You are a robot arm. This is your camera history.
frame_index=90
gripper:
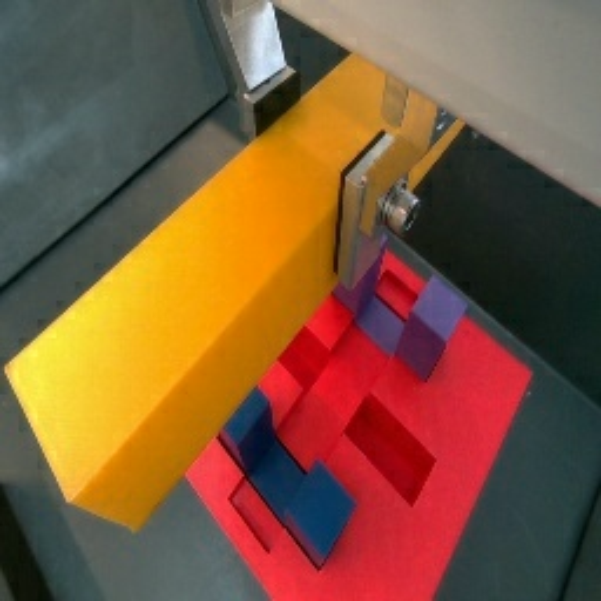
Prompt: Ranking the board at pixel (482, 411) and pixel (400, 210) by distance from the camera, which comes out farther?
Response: The board at pixel (482, 411)

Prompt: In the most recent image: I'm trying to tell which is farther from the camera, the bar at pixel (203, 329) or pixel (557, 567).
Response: Pixel (557, 567)

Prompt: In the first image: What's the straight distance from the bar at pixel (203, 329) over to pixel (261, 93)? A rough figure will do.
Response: About 68 millimetres

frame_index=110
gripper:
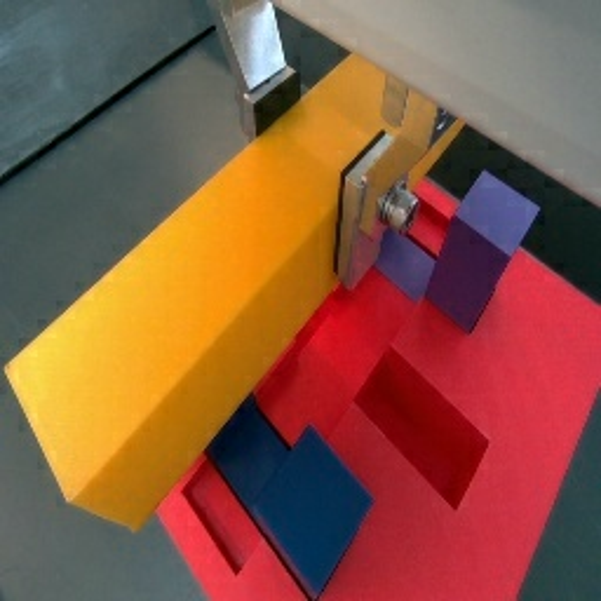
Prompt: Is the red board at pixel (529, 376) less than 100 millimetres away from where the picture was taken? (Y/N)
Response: N

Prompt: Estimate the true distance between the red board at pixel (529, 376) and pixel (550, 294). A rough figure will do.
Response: About 47 millimetres

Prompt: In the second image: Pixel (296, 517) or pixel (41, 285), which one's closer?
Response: Pixel (296, 517)

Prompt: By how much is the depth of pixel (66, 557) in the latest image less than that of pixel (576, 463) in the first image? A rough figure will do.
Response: 104 millimetres

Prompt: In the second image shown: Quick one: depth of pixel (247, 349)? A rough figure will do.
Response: About 110 millimetres

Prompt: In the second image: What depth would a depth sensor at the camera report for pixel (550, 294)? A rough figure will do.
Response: About 217 millimetres

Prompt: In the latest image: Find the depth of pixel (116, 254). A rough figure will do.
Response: About 309 millimetres

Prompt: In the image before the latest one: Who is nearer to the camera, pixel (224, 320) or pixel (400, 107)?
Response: Pixel (224, 320)

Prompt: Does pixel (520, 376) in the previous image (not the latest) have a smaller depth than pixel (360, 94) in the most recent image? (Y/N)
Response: N

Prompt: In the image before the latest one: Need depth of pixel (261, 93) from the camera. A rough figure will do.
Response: About 125 millimetres

